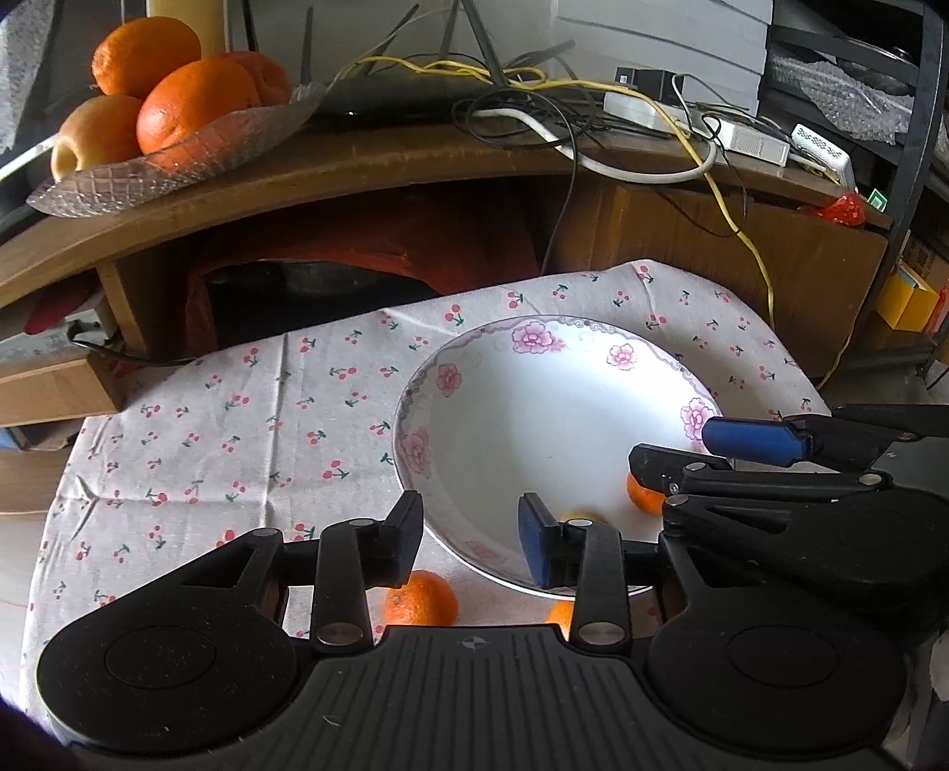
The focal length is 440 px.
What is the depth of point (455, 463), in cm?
23.4
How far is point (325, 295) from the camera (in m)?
0.38
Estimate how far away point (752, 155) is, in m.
0.39
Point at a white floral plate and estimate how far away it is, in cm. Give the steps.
Location: (541, 405)
Edge pixels: (414, 375), (625, 491)
Size in pixels = sqrt((625 - 414)^2 + (491 - 375)^2) = 241 px
Physical size: about 13.3 cm
Depth = focal length * physical size / size in pixels = 440 * 13.3 / 241 = 24.3 cm
